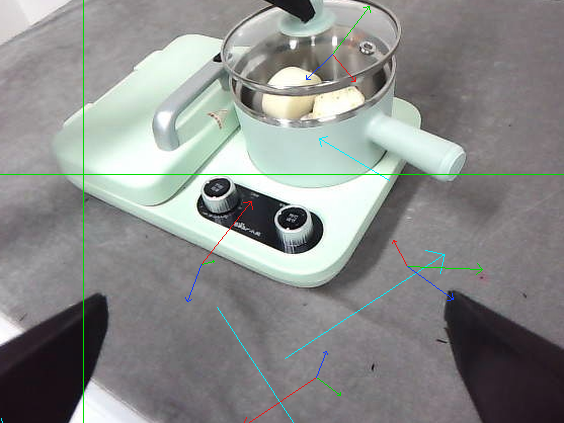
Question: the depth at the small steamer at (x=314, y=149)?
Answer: 41 cm

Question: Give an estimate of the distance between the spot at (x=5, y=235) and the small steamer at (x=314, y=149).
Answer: 39 cm

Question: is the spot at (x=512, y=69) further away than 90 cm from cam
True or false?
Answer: false

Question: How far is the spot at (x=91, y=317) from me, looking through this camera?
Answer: 11 cm

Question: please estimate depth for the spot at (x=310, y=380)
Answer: 39 cm

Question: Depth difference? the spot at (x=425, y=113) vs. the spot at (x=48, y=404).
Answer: 48 cm

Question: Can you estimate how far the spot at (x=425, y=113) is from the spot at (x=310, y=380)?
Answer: 36 cm

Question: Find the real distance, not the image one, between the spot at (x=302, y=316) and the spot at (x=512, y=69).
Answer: 45 cm

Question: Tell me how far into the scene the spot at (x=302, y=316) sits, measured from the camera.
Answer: 42 cm

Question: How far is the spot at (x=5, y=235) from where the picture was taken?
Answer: 54 cm

